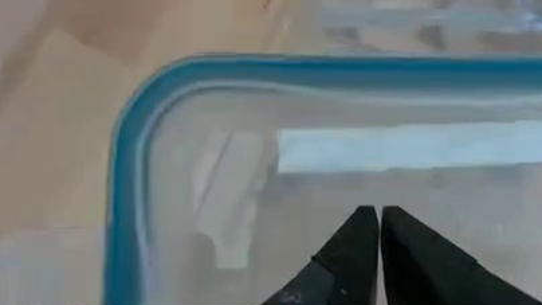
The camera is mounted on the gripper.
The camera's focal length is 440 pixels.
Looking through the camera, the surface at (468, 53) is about 218 mm away.
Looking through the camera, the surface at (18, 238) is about 217 mm away.
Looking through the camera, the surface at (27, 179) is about 221 mm away.
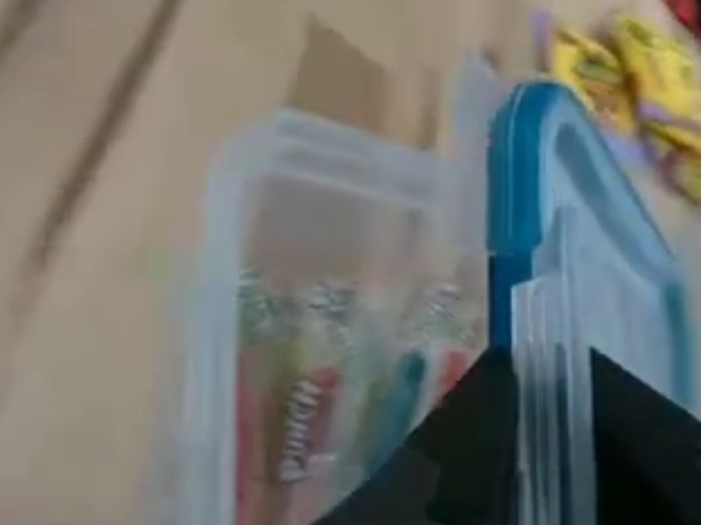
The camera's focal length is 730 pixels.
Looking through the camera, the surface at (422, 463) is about 67 mm away.
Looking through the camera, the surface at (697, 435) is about 69 mm away.
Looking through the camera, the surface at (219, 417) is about 220 mm away.
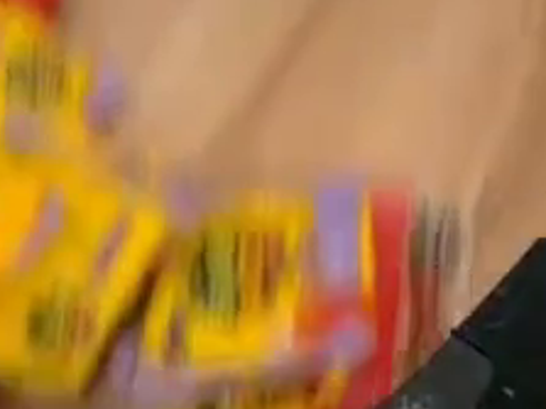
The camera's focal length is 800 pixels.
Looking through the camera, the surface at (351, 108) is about 347 mm away.
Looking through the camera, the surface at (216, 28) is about 363 mm away.
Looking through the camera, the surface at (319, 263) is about 304 mm away.
